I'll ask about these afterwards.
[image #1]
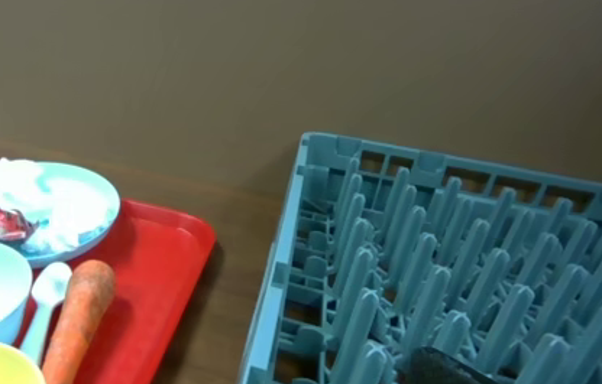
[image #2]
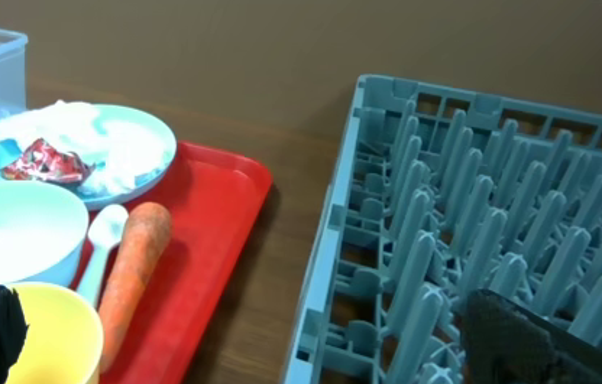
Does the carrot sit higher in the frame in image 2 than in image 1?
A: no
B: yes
B
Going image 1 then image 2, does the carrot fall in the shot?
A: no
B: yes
A
